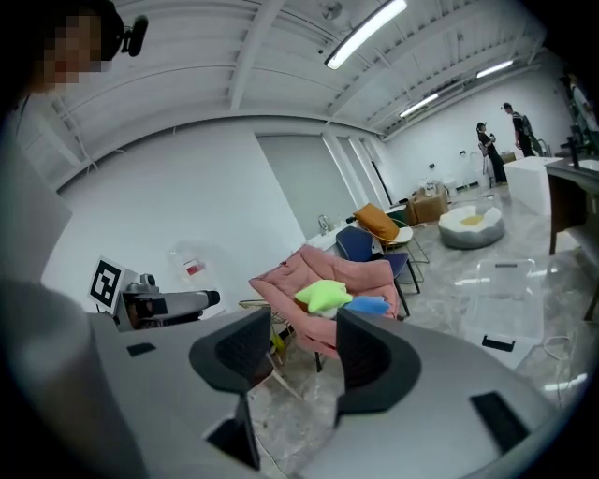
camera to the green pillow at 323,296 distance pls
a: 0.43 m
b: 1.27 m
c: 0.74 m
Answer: c
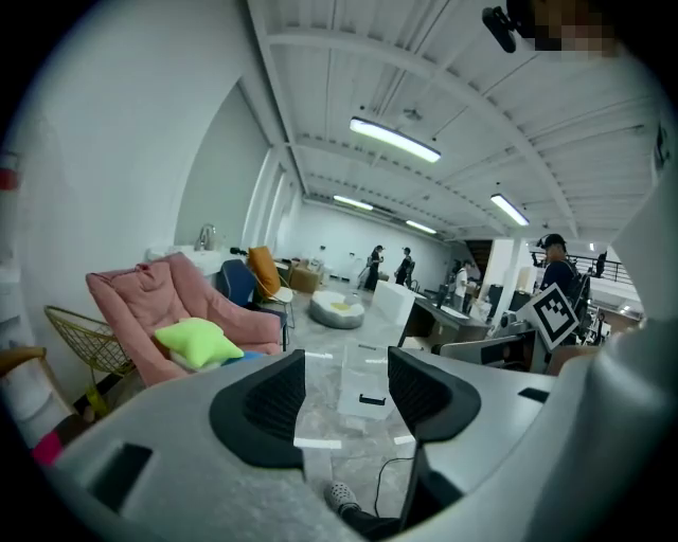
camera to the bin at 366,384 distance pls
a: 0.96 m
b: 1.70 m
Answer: a
